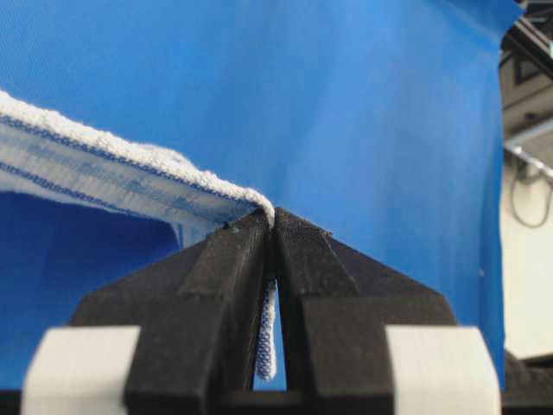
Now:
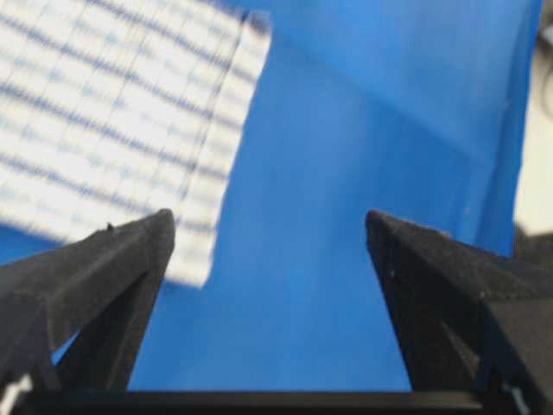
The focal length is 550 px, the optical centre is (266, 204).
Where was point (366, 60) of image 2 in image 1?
hidden
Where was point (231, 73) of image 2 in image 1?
hidden
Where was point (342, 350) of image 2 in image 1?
out of view
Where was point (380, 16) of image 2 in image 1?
[339, 201]
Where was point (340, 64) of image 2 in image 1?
hidden
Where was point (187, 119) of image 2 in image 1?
hidden
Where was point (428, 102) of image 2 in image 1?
hidden
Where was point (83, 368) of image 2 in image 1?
on the gripper
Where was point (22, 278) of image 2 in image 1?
on the gripper
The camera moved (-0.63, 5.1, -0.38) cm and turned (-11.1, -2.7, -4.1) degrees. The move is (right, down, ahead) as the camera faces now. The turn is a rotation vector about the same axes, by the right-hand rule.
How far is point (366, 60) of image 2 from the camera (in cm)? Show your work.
Same point in image 1: hidden, so can't triangulate
Depth ~ 32.2 cm
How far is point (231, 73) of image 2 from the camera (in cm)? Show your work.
Same point in image 1: hidden, so can't triangulate
Depth ~ 26.9 cm
